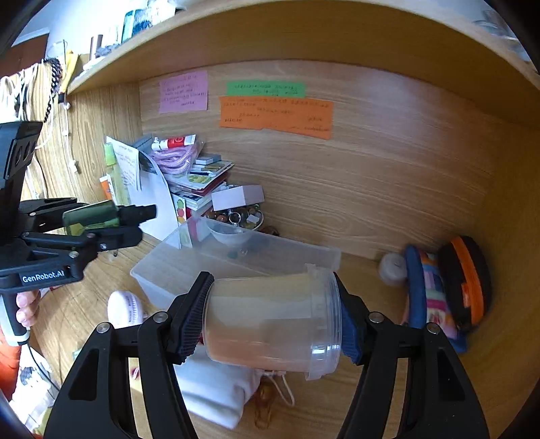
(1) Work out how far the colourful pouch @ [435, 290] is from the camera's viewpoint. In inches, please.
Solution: Roughly 8.8 inches.
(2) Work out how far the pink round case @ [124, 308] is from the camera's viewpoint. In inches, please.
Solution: Roughly 8.0 inches.
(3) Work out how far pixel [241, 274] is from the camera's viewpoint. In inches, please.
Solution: Roughly 13.4 inches.
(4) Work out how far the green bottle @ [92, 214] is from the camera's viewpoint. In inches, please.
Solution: Roughly 5.5 inches.
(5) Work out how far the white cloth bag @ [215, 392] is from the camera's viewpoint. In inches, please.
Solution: Roughly 5.3 inches.
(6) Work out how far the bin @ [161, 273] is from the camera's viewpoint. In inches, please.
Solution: Roughly 11.5 inches.
